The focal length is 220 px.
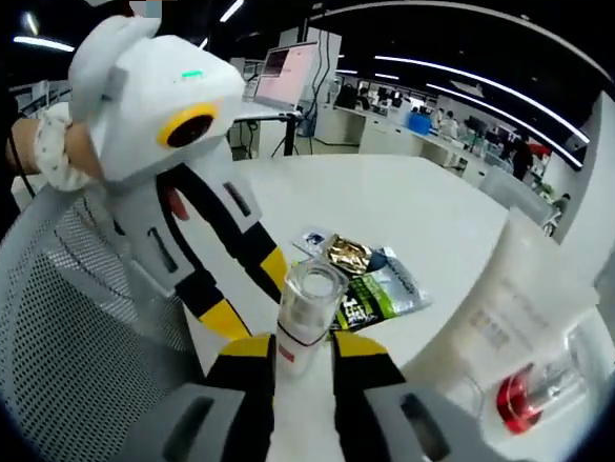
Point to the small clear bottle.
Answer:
(306, 316)

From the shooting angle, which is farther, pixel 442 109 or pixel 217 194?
pixel 442 109

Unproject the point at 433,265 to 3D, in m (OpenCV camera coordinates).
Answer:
(0.205, 0.055, 0.314)

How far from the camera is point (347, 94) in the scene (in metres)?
3.124

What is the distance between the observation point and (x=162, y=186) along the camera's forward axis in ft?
0.350

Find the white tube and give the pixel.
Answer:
(503, 321)

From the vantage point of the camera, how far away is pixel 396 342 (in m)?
0.201

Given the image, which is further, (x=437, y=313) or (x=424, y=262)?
(x=424, y=262)

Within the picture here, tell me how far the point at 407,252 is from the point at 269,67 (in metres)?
0.792

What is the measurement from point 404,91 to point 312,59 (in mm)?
5397

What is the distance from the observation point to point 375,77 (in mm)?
4513

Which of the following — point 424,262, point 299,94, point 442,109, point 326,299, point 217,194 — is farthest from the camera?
point 442,109

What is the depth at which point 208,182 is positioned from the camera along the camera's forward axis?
0.124m

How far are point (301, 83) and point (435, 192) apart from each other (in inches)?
20.55

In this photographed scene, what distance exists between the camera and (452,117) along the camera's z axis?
3735mm

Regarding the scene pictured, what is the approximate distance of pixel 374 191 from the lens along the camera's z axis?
516 millimetres

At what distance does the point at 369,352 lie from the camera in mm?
80

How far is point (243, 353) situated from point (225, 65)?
0.405 feet

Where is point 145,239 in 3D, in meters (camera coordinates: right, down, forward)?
(-0.086, 0.004, 0.095)
